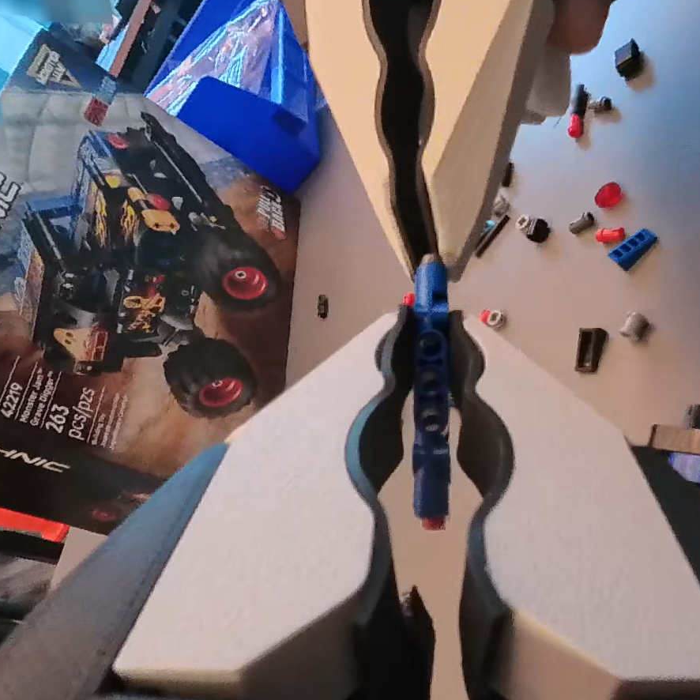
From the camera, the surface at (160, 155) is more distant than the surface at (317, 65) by 10.5 inches.
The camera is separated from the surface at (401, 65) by 6.2 inches.
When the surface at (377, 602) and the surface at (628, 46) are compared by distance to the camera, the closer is the surface at (377, 602).
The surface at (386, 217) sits 6.1 inches from the camera.
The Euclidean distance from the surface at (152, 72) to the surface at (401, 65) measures 102.8 inches.
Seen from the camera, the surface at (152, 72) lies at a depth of 98.2 inches.
